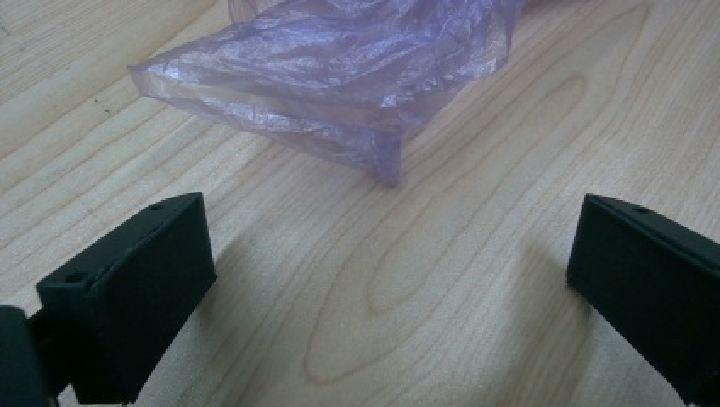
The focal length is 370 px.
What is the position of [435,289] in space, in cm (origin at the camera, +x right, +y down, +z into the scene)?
(1.9, 2.2, 9.4)

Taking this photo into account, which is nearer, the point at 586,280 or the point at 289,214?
the point at 586,280

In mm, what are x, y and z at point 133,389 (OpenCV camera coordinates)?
(-37, 31, 60)

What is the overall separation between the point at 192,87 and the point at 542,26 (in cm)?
12.2

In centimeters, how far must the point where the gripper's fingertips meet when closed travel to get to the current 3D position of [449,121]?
3.8

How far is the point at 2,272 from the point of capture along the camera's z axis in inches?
3.79

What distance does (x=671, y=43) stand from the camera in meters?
0.130

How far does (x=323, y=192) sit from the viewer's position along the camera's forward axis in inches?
4.16

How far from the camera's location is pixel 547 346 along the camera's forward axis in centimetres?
8.9

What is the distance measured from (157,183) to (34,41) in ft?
0.264

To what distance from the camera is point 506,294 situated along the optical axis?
94mm

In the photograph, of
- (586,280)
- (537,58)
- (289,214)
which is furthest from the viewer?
(537,58)

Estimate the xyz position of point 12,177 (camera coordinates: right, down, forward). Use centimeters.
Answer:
(-10.2, -0.8, 10.8)

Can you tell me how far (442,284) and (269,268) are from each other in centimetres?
4.5

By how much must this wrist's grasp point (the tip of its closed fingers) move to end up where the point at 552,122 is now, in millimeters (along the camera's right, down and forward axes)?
(51, -33, 2)

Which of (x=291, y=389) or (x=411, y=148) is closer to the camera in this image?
(x=291, y=389)

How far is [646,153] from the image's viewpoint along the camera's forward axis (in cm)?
11.1

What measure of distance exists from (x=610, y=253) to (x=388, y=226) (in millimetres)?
51

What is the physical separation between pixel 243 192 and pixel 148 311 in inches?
1.89

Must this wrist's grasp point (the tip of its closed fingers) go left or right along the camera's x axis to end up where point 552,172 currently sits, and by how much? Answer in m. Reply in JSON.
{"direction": "right", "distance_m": 0.047}

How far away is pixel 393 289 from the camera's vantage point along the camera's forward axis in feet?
0.309

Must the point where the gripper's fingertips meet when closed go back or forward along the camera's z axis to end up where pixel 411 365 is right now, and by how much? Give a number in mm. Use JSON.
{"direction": "back", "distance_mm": 26}

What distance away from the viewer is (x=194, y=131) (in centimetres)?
11.5

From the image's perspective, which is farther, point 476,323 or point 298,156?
point 298,156

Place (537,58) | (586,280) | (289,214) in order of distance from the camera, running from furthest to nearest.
(537,58)
(289,214)
(586,280)

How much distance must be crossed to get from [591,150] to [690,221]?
32mm

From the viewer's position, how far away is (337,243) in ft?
0.327
